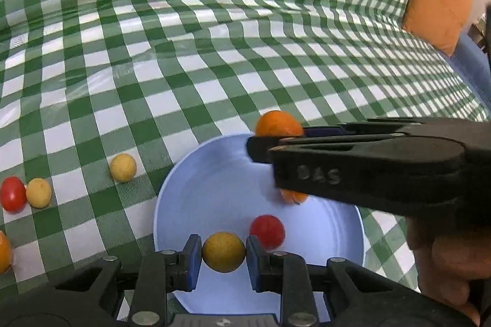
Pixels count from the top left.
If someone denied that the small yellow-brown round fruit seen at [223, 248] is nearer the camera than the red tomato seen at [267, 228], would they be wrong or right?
wrong
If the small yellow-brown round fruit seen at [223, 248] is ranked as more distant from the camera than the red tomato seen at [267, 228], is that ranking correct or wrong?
wrong
